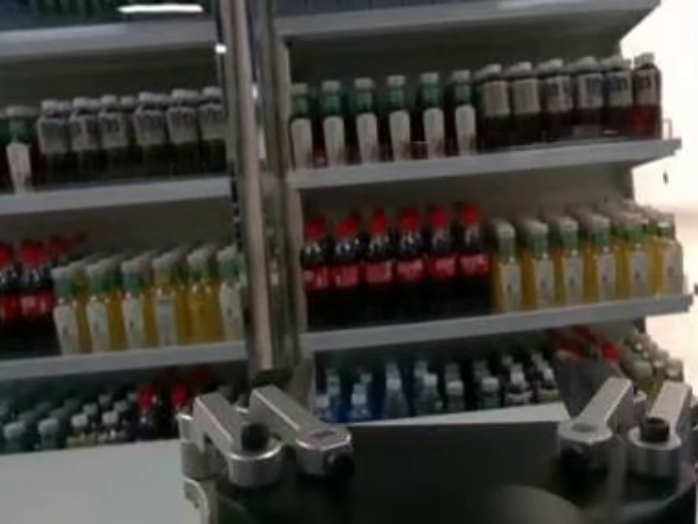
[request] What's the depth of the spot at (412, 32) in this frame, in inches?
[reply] about 55.2 inches
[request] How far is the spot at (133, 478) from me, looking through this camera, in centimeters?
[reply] about 59.2 centimeters
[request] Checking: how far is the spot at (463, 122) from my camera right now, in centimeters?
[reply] about 132.5 centimeters
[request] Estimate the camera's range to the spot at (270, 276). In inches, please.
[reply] about 50.4 inches
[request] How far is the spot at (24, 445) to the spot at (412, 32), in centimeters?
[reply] about 127.9 centimeters
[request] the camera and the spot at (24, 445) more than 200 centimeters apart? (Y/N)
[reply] N
